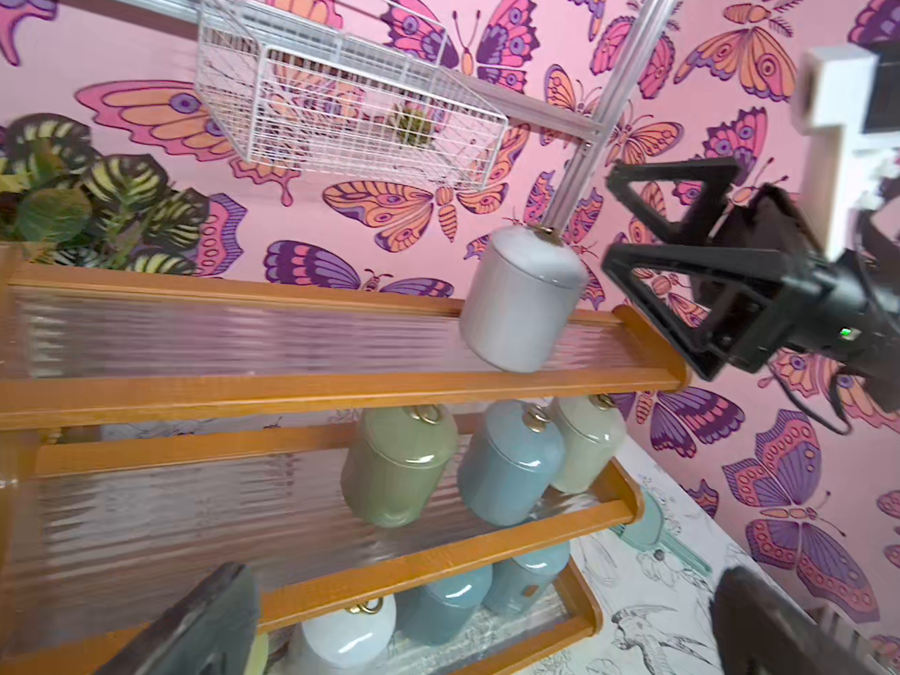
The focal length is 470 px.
Operator: In the camera view, does sliding the green canister at (x=405, y=444) away from the yellow-green canister at (x=587, y=418) mean moving it right or left?
Robot: left
Operator: Hit the yellow-green canister at (x=587, y=418) from its right side, as seen in the image: would it move toward the picture's middle?
Robot: yes
Operator: With y measured downward from the top of the image, whose center has the higher y number, the green canister at (x=405, y=444) or the white canister at (x=531, y=277)?
Robot: the green canister
Operator: Would a student be correct in claiming the camera is closer to the yellow-green canister at (x=587, y=418) than to the white canister at (x=531, y=277)?
Robot: no
